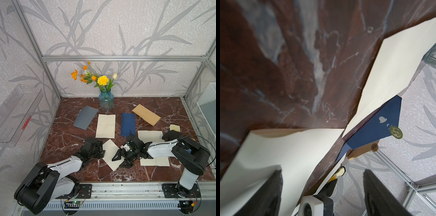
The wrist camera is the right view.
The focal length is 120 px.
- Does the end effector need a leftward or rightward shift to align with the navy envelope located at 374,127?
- Right
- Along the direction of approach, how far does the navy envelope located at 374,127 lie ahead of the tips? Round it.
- 0.16 metres
